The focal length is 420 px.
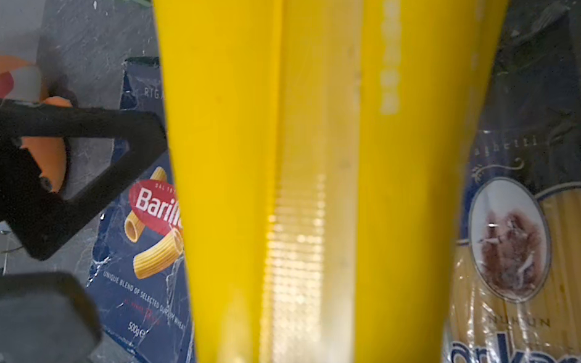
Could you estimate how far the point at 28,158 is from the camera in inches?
7.08

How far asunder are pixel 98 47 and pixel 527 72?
483mm

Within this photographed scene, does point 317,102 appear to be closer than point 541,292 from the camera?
Yes

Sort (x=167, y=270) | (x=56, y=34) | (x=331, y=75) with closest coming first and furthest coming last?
(x=331, y=75)
(x=167, y=270)
(x=56, y=34)

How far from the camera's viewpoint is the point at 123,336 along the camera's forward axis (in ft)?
1.086

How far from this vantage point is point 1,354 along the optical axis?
81 millimetres

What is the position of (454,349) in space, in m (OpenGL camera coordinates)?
(0.089, -0.084, -0.220)

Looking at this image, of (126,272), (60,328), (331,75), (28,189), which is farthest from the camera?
(126,272)

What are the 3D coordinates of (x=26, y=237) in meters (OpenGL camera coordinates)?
(-0.108, -0.021, -0.184)

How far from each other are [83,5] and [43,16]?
0.114 m

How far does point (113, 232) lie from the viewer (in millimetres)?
352

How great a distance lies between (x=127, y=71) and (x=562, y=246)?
32.0cm

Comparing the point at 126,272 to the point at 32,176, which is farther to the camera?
the point at 126,272

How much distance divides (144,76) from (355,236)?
0.315 meters

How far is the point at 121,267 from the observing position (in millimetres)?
345

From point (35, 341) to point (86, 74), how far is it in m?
0.515

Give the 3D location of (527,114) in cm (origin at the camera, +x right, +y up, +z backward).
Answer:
(11.8, 3.1, -19.4)

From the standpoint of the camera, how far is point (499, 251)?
0.656 ft

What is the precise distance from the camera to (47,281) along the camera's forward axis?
0.081 meters

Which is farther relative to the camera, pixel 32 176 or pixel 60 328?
pixel 32 176

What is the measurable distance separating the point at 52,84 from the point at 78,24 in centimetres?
9.0

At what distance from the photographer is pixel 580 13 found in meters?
0.204

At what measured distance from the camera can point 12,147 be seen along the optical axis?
17.4 cm
